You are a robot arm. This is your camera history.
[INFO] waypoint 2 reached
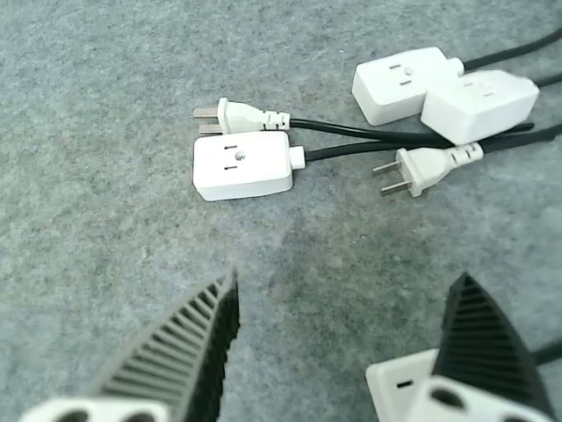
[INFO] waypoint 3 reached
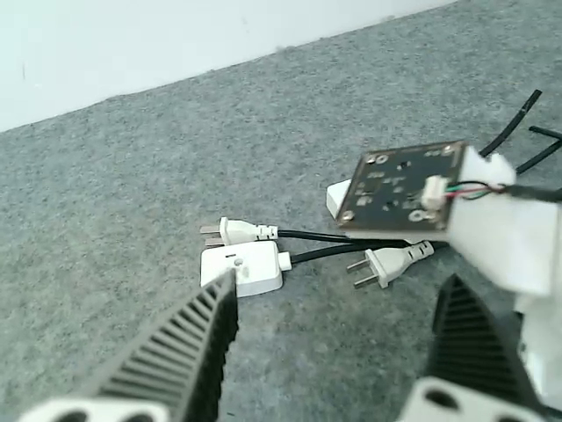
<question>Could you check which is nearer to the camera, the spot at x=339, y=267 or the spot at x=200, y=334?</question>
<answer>The spot at x=200, y=334 is closer to the camera.</answer>
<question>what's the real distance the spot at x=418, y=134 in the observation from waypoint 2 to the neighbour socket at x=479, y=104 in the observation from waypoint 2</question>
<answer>About 3.0 cm apart.</answer>
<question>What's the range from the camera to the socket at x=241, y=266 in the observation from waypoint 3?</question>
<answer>That's 24.1 cm.</answer>
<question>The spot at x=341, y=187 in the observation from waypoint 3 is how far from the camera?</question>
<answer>Close to 26.1 cm.</answer>
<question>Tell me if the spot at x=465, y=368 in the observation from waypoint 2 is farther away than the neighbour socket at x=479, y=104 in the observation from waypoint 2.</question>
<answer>no</answer>
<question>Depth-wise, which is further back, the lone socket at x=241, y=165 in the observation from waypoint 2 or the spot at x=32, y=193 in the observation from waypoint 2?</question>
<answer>The spot at x=32, y=193 in the observation from waypoint 2 is further away.</answer>
